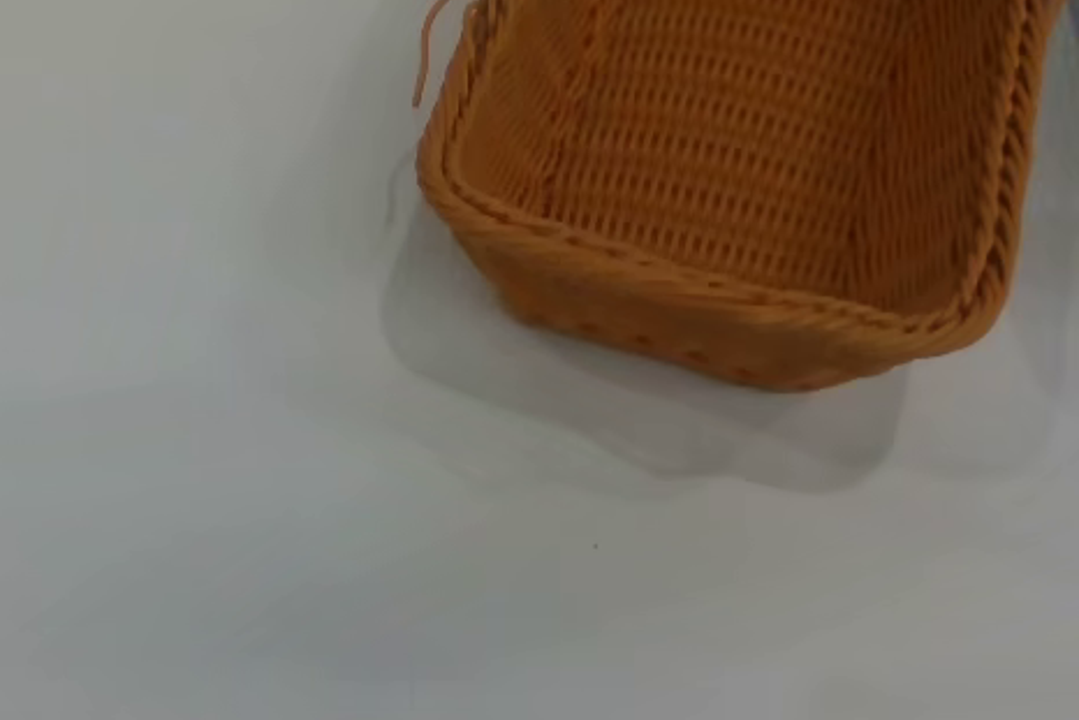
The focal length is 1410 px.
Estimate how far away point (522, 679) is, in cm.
50.4
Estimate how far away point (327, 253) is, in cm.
59.3
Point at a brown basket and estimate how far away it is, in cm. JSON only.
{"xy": [730, 156], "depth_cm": 60.1}
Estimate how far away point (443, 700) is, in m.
0.50
